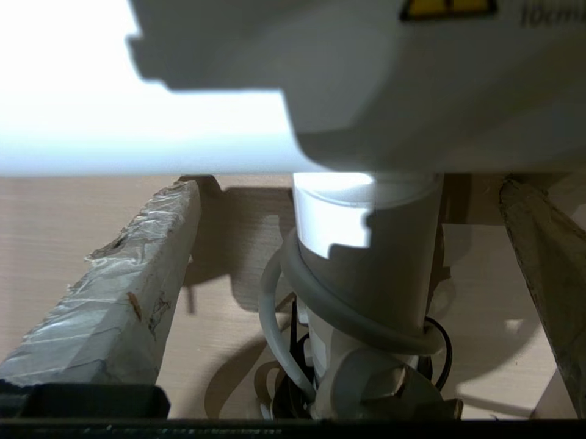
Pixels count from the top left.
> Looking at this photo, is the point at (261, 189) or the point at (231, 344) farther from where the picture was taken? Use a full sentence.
Of the point at (261, 189) and the point at (231, 344), the one sitting further away is the point at (231, 344).
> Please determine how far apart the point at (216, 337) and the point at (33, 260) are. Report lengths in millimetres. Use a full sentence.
distance from the point at (216, 337) to the point at (33, 260) is roughly 78 millimeters
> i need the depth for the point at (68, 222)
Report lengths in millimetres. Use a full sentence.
The camera sees the point at (68, 222) at a depth of 149 millimeters.
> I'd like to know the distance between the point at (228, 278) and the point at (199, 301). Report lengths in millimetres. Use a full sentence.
The point at (228, 278) and the point at (199, 301) sit about 18 millimeters from each other.
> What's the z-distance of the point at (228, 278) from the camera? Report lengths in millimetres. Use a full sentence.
The distance between the lens and the point at (228, 278) is 160 millimeters.
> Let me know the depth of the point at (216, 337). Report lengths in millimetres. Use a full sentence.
The distance between the camera and the point at (216, 337) comes out to 176 millimeters.
